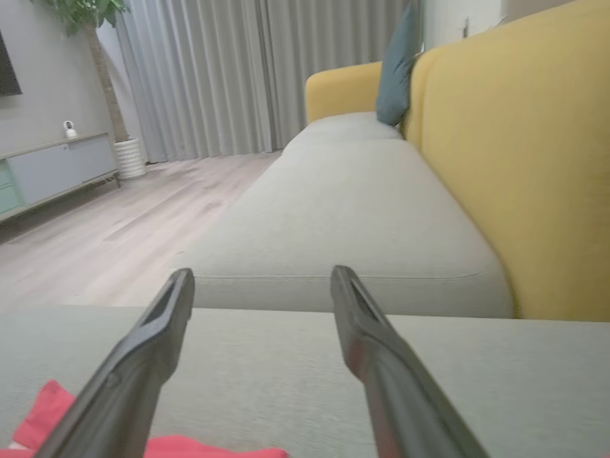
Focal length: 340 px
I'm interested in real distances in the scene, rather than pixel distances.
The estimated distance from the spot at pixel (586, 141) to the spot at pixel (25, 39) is 3.42 m.
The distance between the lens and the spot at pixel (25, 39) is 2.37 m.
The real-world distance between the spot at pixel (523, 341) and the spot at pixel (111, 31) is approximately 4.31 m.
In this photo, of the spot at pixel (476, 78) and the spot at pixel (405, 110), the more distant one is the spot at pixel (405, 110).
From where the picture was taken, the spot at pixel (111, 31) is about 3.35 m away.
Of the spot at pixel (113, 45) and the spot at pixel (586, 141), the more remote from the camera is the spot at pixel (113, 45).
